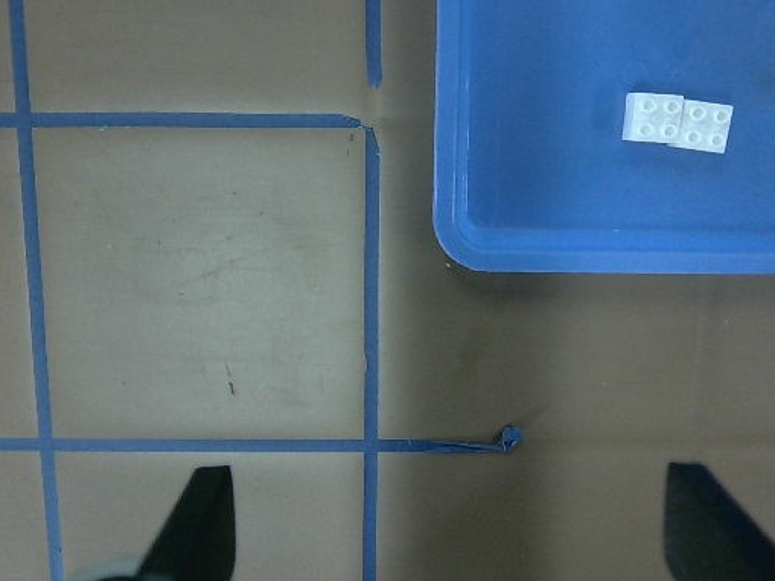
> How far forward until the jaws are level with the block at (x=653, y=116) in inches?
12.6 inches.
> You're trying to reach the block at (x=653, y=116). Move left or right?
Right.
